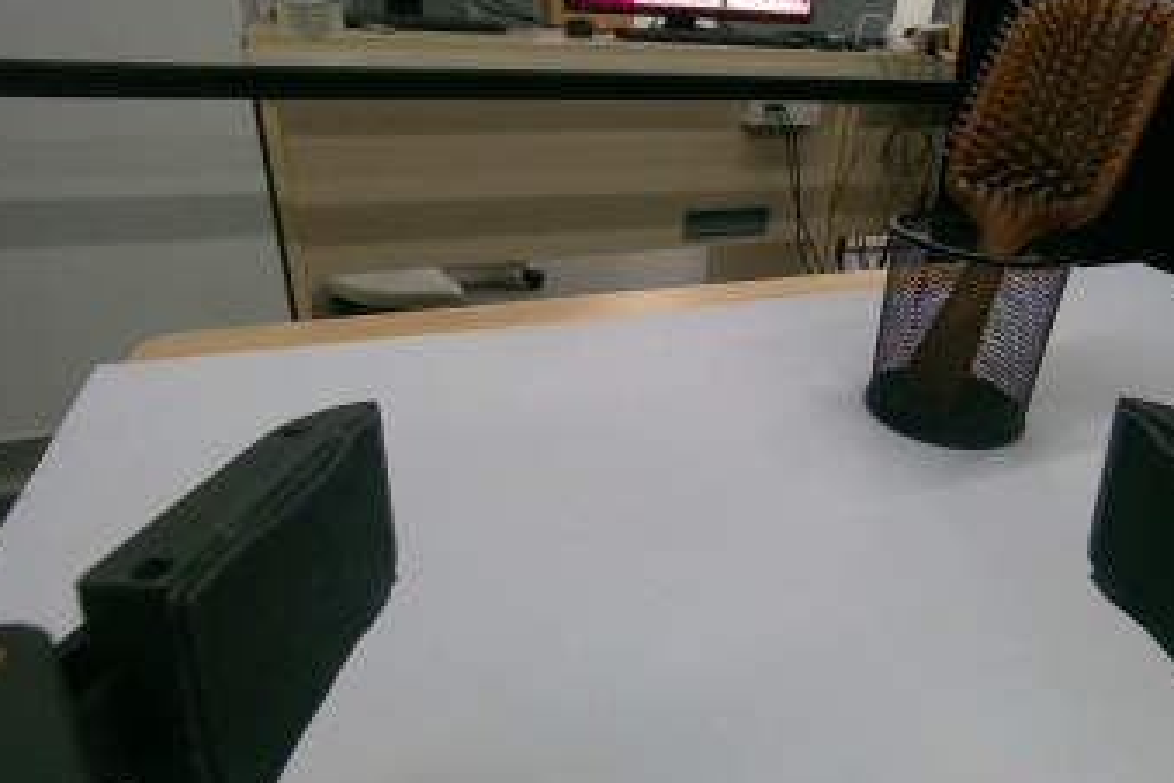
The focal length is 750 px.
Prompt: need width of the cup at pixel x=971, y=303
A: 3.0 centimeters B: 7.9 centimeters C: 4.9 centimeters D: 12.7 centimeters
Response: B

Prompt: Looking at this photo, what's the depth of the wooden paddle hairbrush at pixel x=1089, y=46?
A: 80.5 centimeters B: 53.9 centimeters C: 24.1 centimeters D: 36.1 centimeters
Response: D

